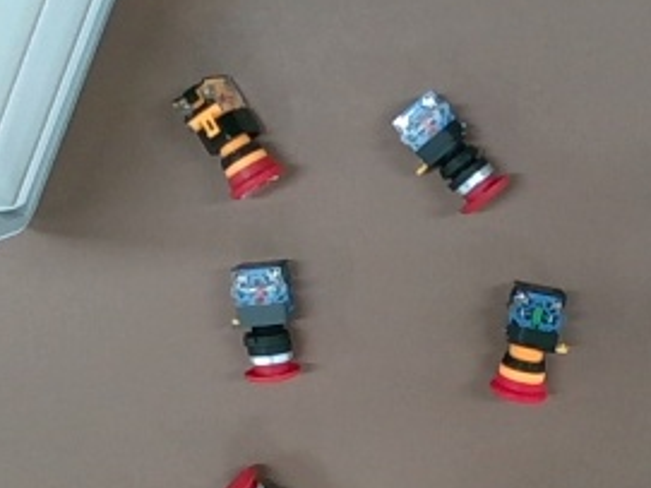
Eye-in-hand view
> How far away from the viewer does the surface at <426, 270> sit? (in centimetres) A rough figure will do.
The depth is 62 cm.
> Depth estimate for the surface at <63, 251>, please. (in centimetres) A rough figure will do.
That's 65 cm.
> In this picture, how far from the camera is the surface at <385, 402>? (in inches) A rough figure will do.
The depth is 25 in.
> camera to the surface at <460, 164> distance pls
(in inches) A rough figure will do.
Close to 23 in.
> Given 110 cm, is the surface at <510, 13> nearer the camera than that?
yes
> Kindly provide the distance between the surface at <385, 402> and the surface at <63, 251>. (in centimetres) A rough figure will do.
Just about 24 cm.
